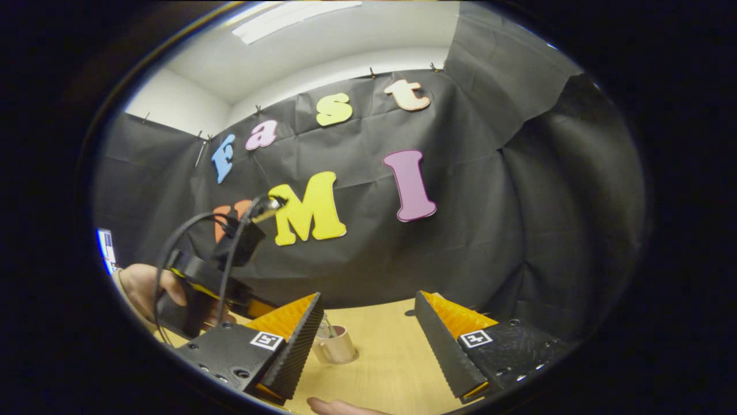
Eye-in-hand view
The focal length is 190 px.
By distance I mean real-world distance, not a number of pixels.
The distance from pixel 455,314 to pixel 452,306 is 0.011 metres.
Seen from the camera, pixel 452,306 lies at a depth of 0.103 metres.
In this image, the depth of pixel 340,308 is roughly 0.699 metres.
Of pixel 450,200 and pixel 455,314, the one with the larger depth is pixel 450,200.
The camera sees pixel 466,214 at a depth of 0.632 metres.
